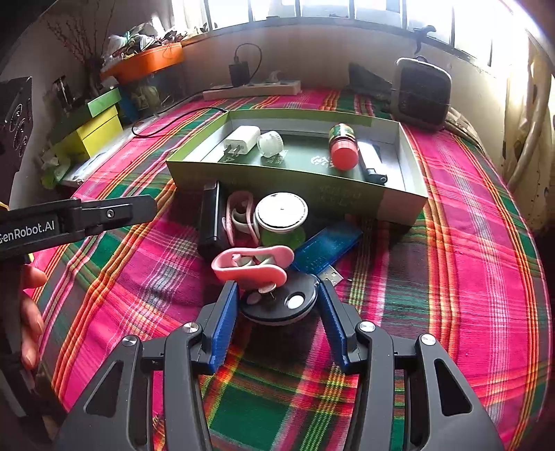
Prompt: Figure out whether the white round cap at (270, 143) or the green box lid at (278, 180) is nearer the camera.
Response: The green box lid

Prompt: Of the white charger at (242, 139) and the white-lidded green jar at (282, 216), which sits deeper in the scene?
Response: The white charger

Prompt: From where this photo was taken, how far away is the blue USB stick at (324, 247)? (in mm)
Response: 137 millimeters

